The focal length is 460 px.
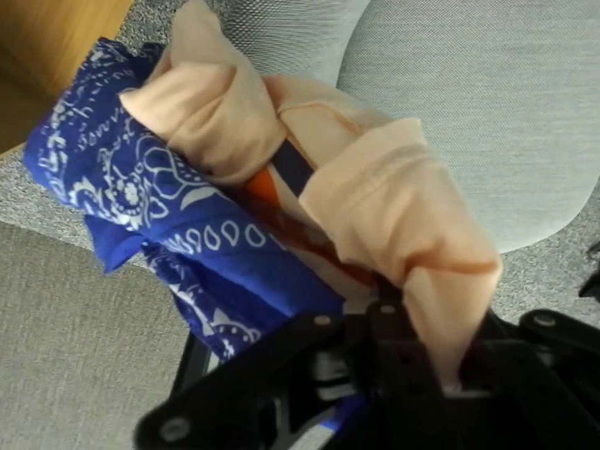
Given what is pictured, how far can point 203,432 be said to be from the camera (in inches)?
3.30

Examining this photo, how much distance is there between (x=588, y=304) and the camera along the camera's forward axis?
4.388 feet

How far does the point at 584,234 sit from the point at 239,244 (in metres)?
1.354

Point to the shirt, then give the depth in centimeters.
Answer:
[398, 200], 13.9 centimeters

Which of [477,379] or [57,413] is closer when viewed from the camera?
[477,379]

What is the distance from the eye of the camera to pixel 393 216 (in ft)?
0.456

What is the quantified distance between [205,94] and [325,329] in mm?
94

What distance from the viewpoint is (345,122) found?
0.160 metres

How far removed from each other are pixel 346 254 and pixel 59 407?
1.761m

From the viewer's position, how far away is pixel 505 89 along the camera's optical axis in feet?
2.016

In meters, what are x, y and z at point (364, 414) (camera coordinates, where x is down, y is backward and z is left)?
(0.038, -0.091, -0.013)

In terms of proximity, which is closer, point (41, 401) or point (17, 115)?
point (17, 115)

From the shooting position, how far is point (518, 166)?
0.662m

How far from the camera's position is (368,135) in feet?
0.478

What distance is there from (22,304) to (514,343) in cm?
159.2

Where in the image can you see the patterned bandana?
[123, 169]

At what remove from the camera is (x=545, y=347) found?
114 millimetres

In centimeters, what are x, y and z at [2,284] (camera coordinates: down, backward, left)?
(17.4, -138.5, 87.3)

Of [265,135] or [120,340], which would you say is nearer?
[265,135]
